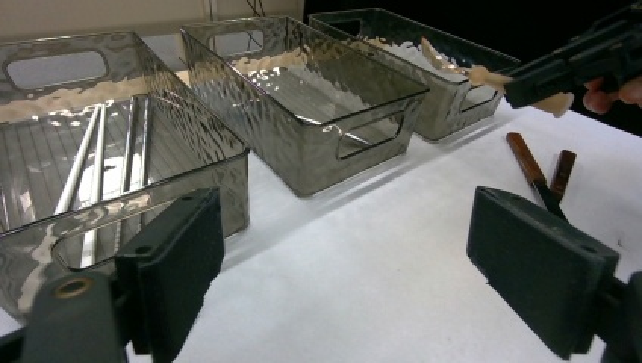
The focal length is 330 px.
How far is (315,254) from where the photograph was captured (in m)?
0.252

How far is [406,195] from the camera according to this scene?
314mm

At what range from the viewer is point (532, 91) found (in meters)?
0.249

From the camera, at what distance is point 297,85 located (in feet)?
1.523

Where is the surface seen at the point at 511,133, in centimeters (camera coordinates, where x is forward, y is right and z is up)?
(40.6, 23.6, 6.0)

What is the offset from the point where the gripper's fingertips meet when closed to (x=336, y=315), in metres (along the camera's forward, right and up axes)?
(0.103, 0.001, -0.081)

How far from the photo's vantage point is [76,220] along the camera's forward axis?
16.6 centimetres

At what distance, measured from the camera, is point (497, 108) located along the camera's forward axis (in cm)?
45.6

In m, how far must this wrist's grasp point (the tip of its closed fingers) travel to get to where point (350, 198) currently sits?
0.191

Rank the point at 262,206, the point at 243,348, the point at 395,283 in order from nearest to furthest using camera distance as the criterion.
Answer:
the point at 243,348, the point at 395,283, the point at 262,206

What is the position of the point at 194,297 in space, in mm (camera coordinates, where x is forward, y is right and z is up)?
(78, -30, -27)

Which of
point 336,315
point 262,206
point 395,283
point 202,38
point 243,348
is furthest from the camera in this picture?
point 202,38

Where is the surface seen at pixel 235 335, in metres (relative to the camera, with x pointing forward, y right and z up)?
(0.201, -0.052, -0.094)

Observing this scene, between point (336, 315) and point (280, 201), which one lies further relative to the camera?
point (280, 201)

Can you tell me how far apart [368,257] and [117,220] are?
0.171 metres

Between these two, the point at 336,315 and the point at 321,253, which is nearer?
the point at 336,315

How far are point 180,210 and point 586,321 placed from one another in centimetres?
9.2

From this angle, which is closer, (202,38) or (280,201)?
(280,201)

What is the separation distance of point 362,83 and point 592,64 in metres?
0.217

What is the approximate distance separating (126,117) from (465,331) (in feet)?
1.255

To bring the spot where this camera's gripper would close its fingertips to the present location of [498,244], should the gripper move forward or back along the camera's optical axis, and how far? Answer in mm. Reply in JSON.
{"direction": "back", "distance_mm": 28}

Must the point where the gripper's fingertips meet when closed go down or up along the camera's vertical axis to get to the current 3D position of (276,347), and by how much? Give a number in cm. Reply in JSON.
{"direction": "down", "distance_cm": 9.2}

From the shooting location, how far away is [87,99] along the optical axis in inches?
14.50

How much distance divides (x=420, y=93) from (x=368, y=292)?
191mm

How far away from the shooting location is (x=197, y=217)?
80 millimetres

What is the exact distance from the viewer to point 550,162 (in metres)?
0.385

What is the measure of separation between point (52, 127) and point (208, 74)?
166mm
